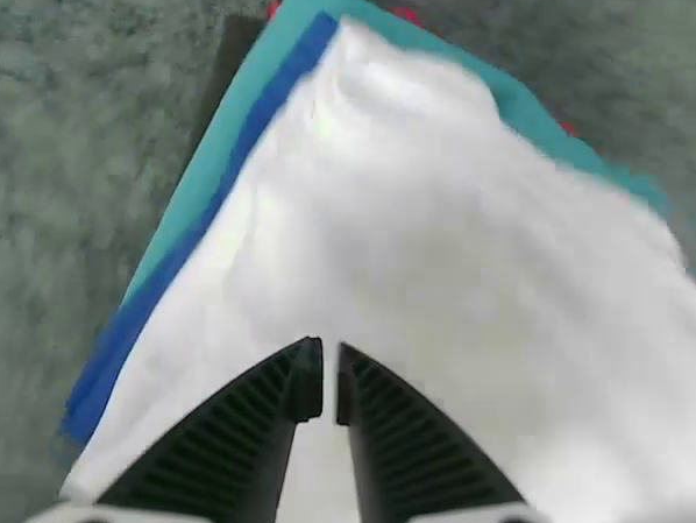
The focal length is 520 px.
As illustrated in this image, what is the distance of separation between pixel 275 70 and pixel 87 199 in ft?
0.325

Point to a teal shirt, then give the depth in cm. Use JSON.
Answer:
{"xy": [236, 117], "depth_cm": 17.7}

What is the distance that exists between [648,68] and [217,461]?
263 millimetres

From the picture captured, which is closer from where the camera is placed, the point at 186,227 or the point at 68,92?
the point at 186,227

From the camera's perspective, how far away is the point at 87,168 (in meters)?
0.215

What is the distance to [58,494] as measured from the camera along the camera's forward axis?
234 millimetres

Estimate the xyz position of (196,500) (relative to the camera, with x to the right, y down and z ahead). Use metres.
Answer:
(-0.023, 0.037, 0.081)

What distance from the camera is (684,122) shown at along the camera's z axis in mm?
257

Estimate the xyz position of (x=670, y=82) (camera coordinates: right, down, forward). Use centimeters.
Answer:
(15.7, -8.7, 25.3)

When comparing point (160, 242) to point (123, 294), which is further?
point (123, 294)

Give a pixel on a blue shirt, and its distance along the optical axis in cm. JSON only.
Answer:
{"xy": [198, 233], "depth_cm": 18.0}

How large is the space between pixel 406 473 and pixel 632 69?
240 millimetres

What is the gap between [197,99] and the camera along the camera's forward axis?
218mm

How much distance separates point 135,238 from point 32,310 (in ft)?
0.168

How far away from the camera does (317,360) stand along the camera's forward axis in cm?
12.7

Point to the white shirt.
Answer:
(445, 256)

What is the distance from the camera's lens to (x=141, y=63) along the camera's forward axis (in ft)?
0.697

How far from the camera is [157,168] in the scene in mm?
219

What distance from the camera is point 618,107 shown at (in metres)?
0.250

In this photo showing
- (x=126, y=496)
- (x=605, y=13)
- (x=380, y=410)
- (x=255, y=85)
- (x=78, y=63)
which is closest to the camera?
(x=126, y=496)
